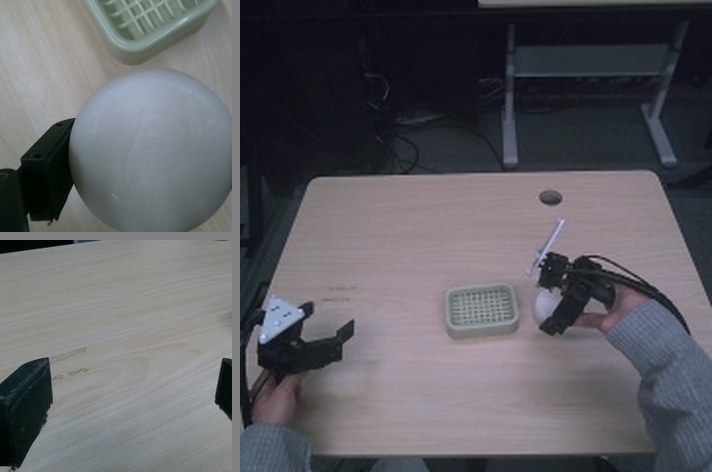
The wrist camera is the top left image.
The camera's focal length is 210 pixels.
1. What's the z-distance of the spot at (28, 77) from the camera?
17.6 centimeters
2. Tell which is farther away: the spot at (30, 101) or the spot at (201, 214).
the spot at (30, 101)
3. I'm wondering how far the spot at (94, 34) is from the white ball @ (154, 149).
13.2 centimeters
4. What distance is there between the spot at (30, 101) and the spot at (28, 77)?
2.0 centimeters
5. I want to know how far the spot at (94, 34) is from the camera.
17.1 centimeters
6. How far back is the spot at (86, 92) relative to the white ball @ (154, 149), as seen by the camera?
10.6 centimeters
